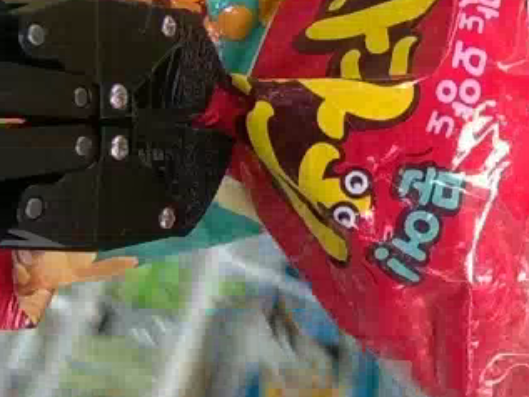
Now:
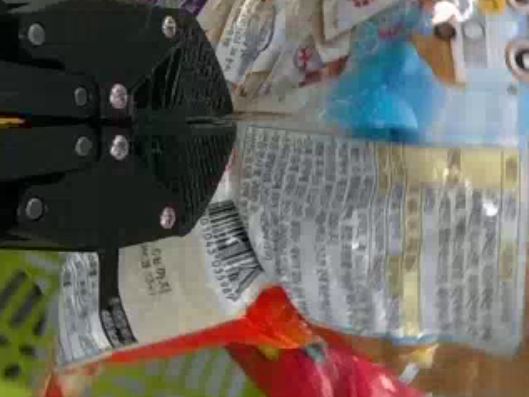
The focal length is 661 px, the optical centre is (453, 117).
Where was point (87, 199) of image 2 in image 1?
on the gripper
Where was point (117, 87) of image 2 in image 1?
on the gripper
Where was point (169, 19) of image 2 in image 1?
on the gripper
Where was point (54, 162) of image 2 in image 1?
on the gripper
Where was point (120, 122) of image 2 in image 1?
on the gripper
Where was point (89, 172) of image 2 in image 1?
on the gripper
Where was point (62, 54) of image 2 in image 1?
on the gripper
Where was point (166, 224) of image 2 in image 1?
on the gripper
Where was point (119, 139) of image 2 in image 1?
on the gripper
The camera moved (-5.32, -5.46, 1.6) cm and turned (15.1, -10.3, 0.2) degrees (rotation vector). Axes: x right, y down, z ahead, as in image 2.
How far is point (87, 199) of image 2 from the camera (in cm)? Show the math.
Same point in image 1: it moves with the camera, so can't triangulate
Depth ~ 12.2 cm
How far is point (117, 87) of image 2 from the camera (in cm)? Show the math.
Same point in image 1: it moves with the camera, so can't triangulate
Depth ~ 13.1 cm
